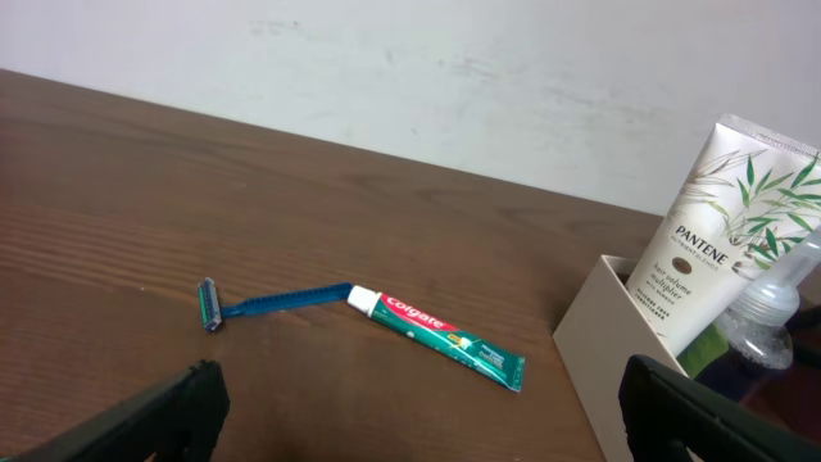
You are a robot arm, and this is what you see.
Query: Tell me which way, left or right, the TCP should go for the tube @ (x=745, y=211).
Result: right
Query: For the next grasp on the razor @ (x=277, y=302), shift left or shift right?
Result: left
Query: Project the fingertip-to-tube @ (x=745, y=211) vector onto the approach axis: how long is it?
Result: 0.146 m
Query: For alignment with the bottle @ (x=748, y=342), what lateral step should the arm take?
Result: 0.208 m to the right
Query: Does the TCP fall short of the razor @ (x=277, y=302) after 0.1 m along its heading? (yes/no)
Result: yes
